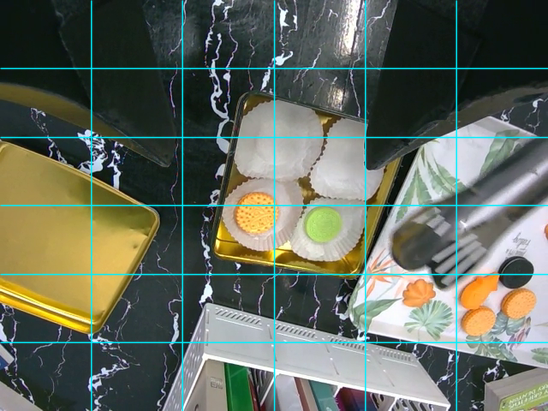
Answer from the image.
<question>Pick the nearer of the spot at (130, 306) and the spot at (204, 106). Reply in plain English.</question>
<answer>Should be the spot at (204, 106).</answer>
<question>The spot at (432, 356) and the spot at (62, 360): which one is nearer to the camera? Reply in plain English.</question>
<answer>Should be the spot at (62, 360).</answer>
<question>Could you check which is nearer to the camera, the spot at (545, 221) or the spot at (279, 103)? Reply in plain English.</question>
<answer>The spot at (279, 103) is closest.</answer>
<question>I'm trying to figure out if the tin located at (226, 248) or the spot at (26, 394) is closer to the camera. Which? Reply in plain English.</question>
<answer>Looks like the tin located at (226, 248).</answer>
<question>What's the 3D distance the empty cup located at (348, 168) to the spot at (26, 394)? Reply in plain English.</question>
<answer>They're about 490 millimetres apart.</answer>
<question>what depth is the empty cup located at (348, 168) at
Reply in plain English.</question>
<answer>379 millimetres, roughly.</answer>
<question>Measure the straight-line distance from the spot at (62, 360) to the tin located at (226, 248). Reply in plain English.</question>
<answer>I'd say 263 millimetres.</answer>
